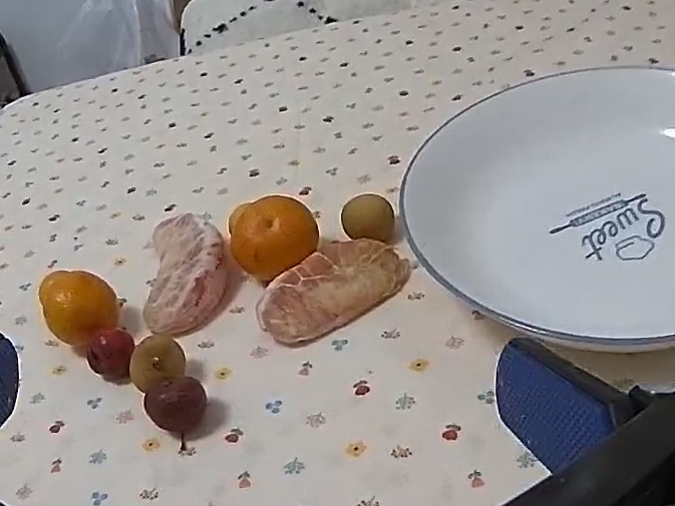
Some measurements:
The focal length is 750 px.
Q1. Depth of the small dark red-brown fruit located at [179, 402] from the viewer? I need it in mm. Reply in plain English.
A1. In this image, the depth of the small dark red-brown fruit located at [179, 402] is roughly 299 mm.

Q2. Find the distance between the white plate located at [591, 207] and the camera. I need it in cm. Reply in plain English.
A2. From where the picture was taken, the white plate located at [591, 207] is about 34.4 cm away.

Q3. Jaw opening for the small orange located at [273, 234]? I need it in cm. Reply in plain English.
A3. A gripper closing on the small orange located at [273, 234] needs an opening of about 4.4 cm.

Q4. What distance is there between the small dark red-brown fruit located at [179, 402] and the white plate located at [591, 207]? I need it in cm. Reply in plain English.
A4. Taking depth into account, the small dark red-brown fruit located at [179, 402] and the white plate located at [591, 207] are 21.6 cm apart.

